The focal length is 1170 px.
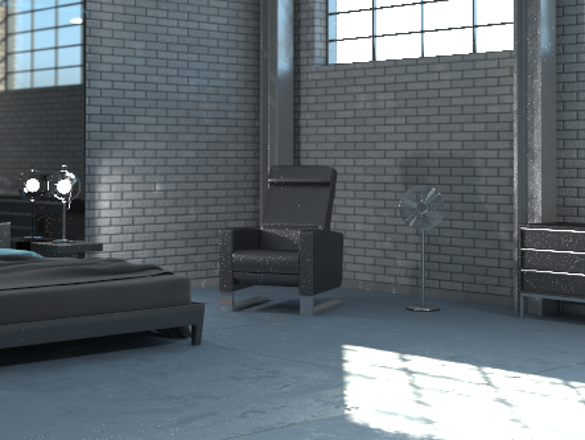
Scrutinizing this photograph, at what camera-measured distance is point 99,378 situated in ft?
20.3

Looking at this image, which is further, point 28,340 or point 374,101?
point 374,101

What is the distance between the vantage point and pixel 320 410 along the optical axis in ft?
18.0

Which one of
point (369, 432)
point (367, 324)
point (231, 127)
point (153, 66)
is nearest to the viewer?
point (369, 432)

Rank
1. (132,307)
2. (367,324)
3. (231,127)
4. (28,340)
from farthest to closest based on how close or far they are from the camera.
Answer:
(231,127), (367,324), (132,307), (28,340)

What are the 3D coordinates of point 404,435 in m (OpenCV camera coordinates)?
(0.47, 0.90, 5.01)

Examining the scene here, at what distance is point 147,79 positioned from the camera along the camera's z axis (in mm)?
10014

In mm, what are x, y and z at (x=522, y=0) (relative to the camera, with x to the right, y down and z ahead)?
(1739, -1662, 8859)

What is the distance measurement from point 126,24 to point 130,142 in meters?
1.00

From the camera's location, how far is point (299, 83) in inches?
429

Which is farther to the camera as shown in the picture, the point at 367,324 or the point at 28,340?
the point at 367,324

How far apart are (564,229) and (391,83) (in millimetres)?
2091

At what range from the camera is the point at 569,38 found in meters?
8.84

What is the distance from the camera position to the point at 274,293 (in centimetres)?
1005

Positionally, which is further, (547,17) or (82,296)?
(547,17)

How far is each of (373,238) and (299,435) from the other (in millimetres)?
5434

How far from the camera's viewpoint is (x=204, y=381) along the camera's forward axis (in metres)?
6.15

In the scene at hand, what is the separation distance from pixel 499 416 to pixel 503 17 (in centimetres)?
488

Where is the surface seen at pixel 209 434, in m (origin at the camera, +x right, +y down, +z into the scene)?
(-0.35, 0.90, 4.99)

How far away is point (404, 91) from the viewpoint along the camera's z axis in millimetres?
10004

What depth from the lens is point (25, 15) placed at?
896cm

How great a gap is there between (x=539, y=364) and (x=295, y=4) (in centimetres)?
520

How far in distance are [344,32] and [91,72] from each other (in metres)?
2.48
